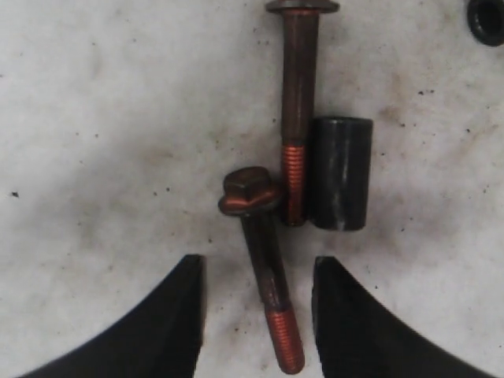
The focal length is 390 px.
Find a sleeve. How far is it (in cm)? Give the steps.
Position in the image: (340, 174)
Edge pixels: (334, 229), (342, 117)
Span in pixels = sqrt((342 - 334)**2 + (229 - 117)**2) = 112 px
Actual span ~ 3.4 cm
Distance = focal length * actual span / span in pixels = 390 * 3.4 / 112 = 11.8 cm
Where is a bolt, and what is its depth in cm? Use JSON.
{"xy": [268, 276], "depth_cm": 12.5}
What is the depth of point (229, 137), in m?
0.122
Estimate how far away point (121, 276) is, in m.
0.126
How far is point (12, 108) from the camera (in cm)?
11.1
